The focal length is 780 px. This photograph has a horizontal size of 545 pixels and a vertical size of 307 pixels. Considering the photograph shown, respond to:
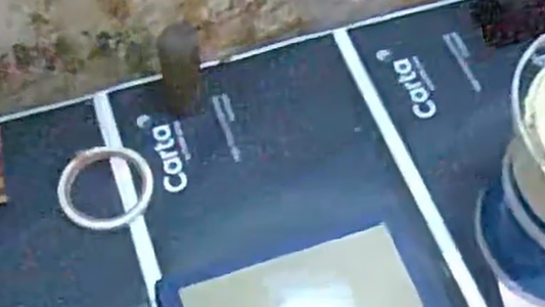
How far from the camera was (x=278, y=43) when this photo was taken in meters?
0.942

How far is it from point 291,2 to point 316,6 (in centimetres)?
3.1

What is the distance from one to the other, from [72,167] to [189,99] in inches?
6.03

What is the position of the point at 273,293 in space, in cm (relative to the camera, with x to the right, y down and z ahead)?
(0.1, 11.6, 64.6)

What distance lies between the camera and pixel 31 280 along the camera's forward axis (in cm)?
77.1

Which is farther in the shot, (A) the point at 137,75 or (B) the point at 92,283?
(A) the point at 137,75

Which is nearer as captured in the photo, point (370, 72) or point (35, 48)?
point (35, 48)

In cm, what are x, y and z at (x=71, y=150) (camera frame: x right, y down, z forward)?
(-22.0, -0.3, 84.3)

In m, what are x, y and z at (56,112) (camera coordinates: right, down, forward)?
(-0.244, -0.047, 0.873)

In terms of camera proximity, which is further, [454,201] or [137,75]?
[137,75]

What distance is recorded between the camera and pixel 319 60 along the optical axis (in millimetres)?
927

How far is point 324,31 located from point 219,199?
0.260 metres

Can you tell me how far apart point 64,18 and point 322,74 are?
0.982ft

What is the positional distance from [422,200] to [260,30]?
0.281 m

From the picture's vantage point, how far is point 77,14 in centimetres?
81.8

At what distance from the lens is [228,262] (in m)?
0.783

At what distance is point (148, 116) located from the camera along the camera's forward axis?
87.5 centimetres

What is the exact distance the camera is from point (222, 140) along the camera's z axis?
34.03 inches

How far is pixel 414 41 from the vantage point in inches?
36.90

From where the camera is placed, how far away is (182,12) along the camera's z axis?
2.834 feet

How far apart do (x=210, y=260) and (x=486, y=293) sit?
0.904 feet
